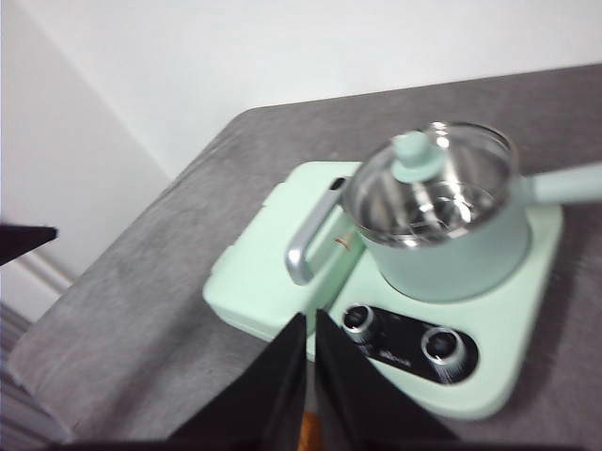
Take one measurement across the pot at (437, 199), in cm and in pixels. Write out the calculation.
Physical size ≈ 17.7 cm
Edge pixels: (433, 301), (457, 122)
Size in pixels = √((457 - 433)² + (301 - 122)²) = 181 px
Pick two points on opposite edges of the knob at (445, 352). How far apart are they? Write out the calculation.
Physical size ≈ 3.1 cm
Edge pixels: (430, 362), (462, 341)
Size in pixels = √((462 - 430)² + (362 - 341)²) = 38 px
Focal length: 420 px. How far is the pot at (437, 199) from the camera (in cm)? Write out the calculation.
Depth = focal length · physical size / size in pixels = 420 · 17.7 / 181 = 41.1 cm
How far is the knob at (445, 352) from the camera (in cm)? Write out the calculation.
Depth = focal length · physical size / size in pixels = 420 · 3.1 / 38 = 34.3 cm
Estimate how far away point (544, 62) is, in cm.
67.9
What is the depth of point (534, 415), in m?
0.352
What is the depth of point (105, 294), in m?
0.792
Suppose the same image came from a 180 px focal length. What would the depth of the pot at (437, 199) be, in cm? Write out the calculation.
Depth = focal length · physical size / size in pixels = 180 · 17.7 / 181 = 17.6 cm
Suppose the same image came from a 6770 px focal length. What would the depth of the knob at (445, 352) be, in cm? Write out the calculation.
Depth = focal length · physical size / size in pixels = 6770 · 3.1 / 38 = 552.3 cm
